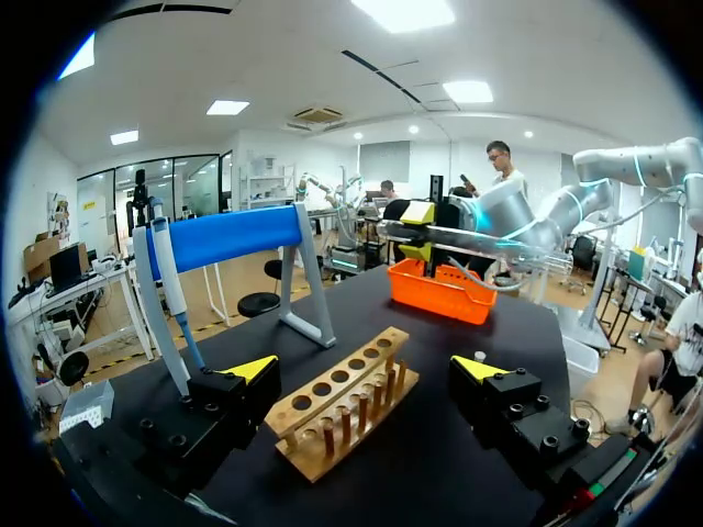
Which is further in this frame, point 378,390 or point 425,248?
point 378,390

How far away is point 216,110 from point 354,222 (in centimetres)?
293.6

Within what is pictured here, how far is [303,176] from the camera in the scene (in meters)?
2.65

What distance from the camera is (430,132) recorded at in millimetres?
4189

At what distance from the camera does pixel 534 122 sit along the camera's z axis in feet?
7.53

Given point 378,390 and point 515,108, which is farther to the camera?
point 515,108

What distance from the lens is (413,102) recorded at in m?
2.90

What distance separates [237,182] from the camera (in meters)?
4.05

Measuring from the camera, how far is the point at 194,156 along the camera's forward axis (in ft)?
12.75

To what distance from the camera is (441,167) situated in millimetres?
4925

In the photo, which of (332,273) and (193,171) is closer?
(332,273)

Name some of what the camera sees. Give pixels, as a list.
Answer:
- rack (342,401)

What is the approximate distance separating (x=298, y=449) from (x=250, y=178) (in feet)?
15.51

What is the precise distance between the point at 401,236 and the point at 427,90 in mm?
3423

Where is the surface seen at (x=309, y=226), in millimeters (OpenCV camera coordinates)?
(-97, -88, 409)

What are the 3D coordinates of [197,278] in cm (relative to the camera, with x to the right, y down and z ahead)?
(-240.5, 4.8, 276.9)

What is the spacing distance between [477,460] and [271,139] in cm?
552.3

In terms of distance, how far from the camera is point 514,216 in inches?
14.21
